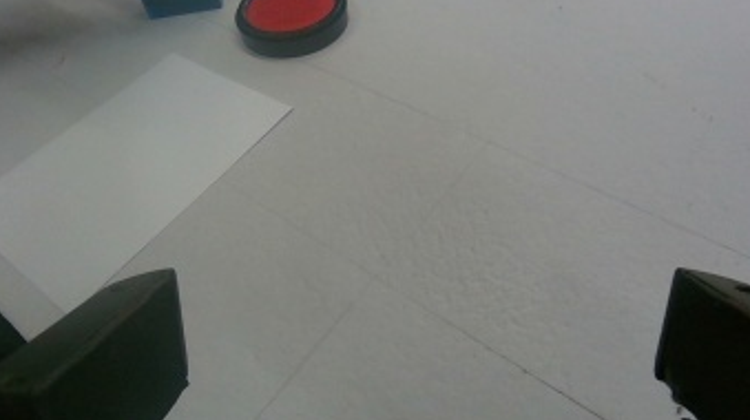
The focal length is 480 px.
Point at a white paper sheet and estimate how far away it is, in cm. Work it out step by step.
Position in the image: (80, 206)
Edge pixels: (13, 262), (216, 75)
Apparent size = sqrt((216 - 13)^2 + (262 - 75)^2) = 276 px
True size: about 14.6 cm
Depth = focal length * true size / apparent size = 480 * 14.6 / 276 = 25.4 cm
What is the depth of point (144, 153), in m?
0.254
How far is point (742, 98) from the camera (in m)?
0.236
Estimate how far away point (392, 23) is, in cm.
29.4
